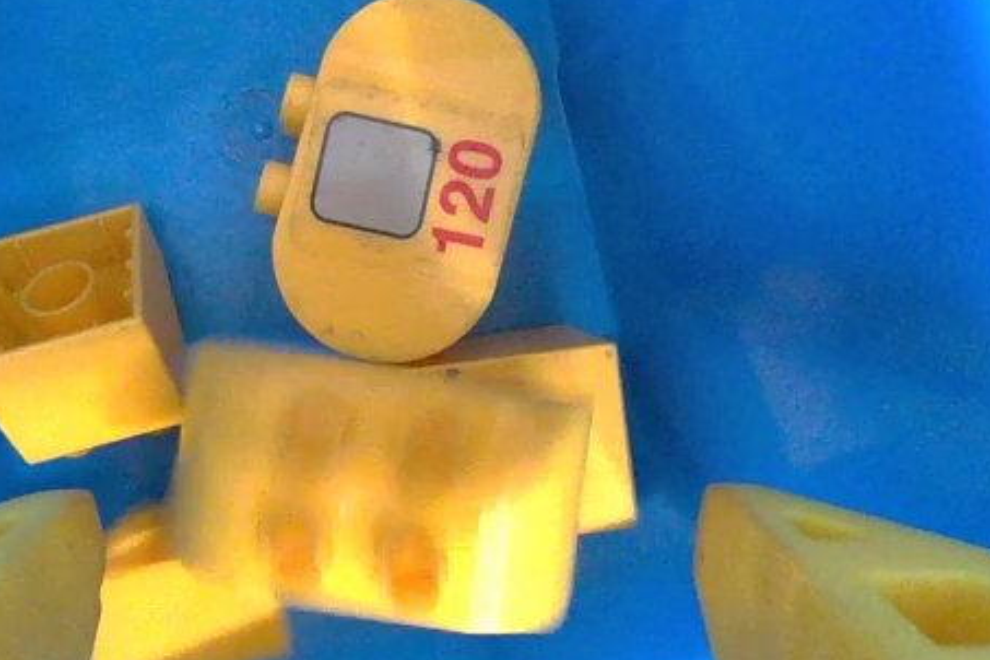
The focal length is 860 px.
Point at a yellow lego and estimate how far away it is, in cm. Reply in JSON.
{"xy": [71, 346], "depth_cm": 14.2}
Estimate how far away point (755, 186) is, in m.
0.112
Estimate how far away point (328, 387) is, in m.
0.132
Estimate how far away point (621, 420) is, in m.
0.145
